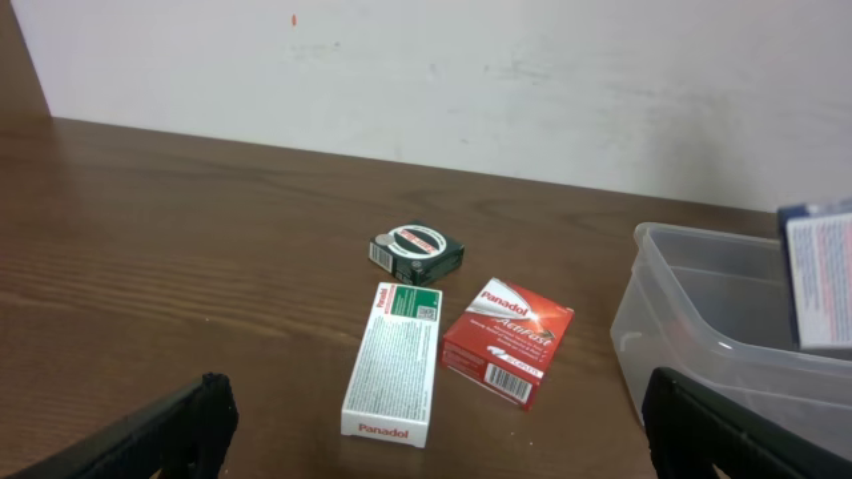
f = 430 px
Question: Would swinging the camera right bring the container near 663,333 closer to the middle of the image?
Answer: yes

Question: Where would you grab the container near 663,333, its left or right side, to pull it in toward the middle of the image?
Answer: left

